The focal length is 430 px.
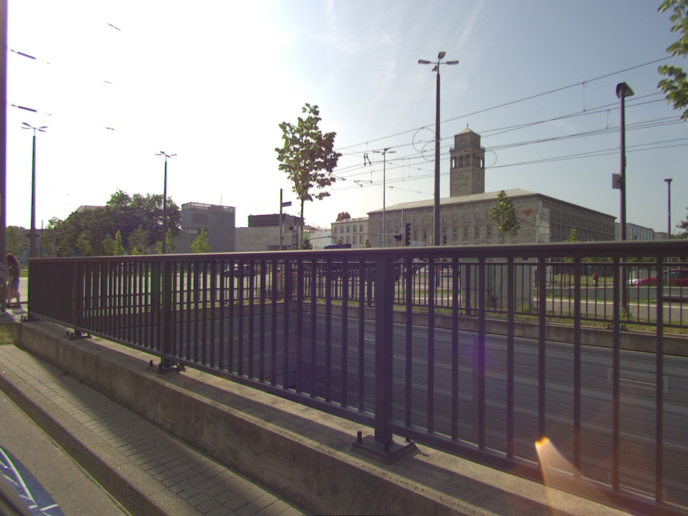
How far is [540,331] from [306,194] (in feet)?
25.5

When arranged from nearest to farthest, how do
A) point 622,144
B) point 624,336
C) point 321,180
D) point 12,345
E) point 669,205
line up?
point 624,336
point 12,345
point 622,144
point 321,180
point 669,205

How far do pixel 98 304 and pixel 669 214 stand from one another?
21.4 metres

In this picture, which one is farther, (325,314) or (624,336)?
(325,314)

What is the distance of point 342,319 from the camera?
1002cm

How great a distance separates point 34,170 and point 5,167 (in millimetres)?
37158

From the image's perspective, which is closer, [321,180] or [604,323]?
[604,323]

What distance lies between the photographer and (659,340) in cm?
589

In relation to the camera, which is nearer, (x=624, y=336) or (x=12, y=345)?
(x=624, y=336)

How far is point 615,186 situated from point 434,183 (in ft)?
63.9

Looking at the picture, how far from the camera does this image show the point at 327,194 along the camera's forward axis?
12867 millimetres

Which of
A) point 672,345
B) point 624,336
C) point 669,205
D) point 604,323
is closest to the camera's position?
point 672,345

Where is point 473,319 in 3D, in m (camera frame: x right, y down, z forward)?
(2.36, 1.09, 7.76)

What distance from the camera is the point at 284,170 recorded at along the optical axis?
12572mm

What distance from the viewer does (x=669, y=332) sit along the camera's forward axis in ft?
19.9

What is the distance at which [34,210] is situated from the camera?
140 ft

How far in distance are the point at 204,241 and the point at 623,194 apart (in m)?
68.8

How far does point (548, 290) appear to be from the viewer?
1621 millimetres

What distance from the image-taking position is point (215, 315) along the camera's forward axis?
9410mm

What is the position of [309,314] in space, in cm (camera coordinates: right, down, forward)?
(-86, 138, 1075)

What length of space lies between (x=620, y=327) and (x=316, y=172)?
8.59 m

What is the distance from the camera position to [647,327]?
7.26 meters

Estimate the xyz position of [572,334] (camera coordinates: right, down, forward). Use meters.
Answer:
(3.59, 1.17, 6.67)
